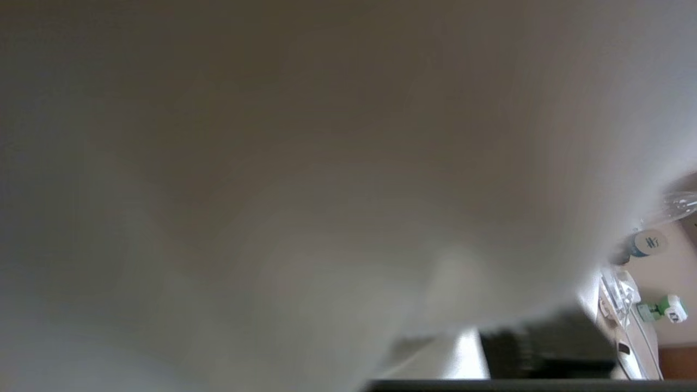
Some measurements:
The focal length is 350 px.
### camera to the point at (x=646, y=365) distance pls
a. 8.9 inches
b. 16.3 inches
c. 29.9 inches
c

